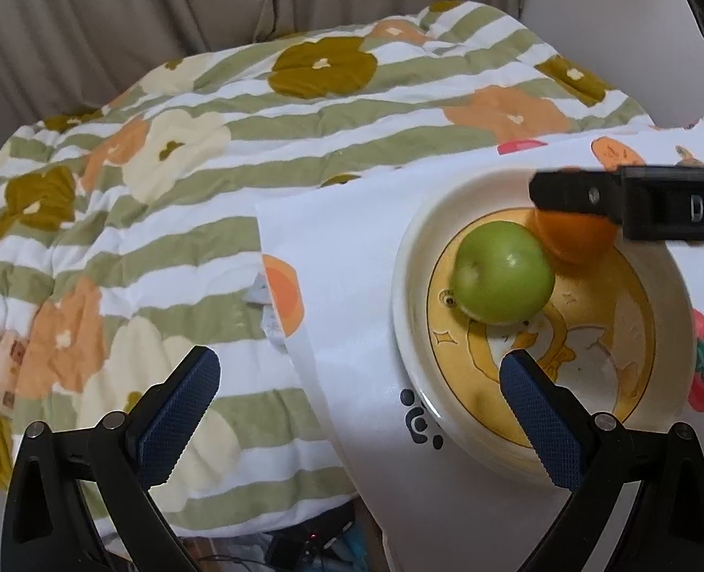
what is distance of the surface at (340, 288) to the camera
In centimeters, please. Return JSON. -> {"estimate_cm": 20.2}
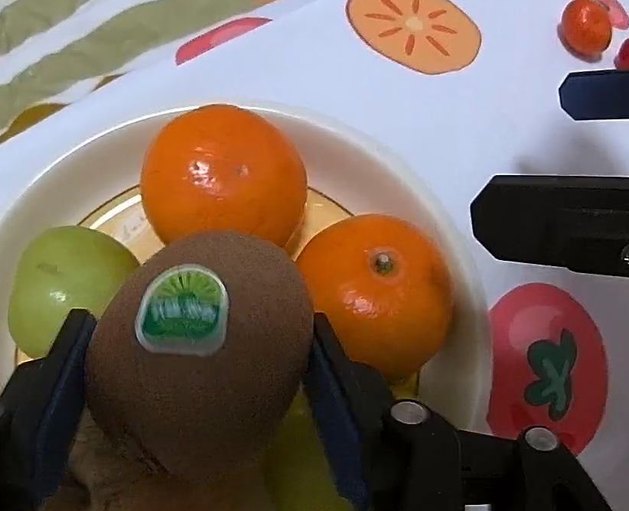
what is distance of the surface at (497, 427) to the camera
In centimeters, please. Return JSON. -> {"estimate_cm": 18.1}
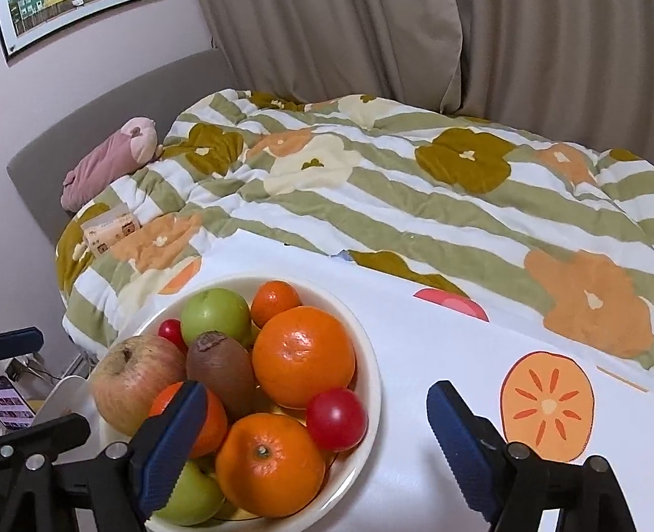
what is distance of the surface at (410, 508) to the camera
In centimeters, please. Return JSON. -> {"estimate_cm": 13.5}
